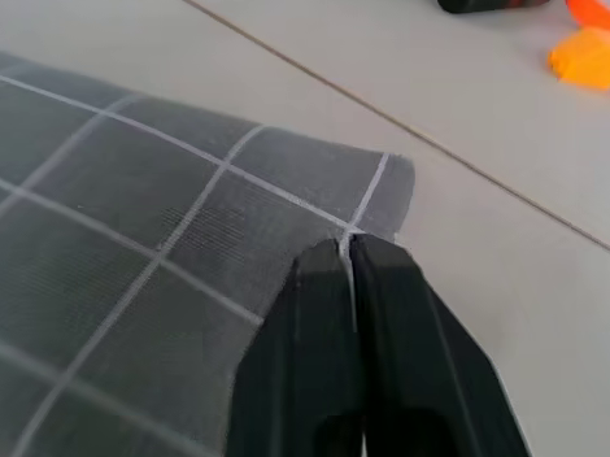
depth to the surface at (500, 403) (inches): 2.4
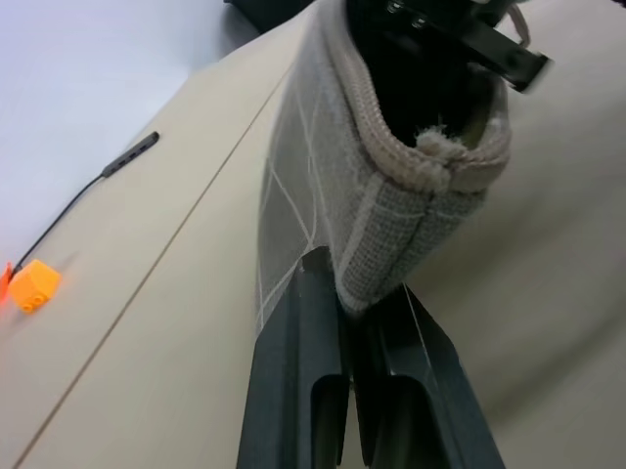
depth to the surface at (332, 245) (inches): 2.9
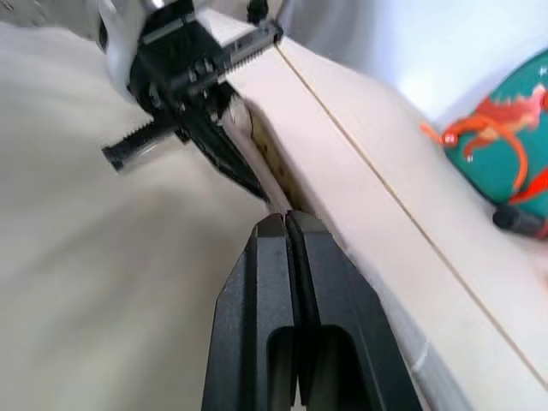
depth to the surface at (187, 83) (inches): 6.0
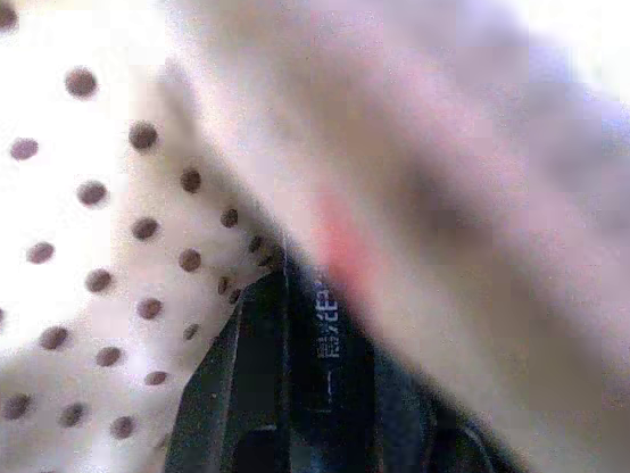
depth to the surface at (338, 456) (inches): 3.1
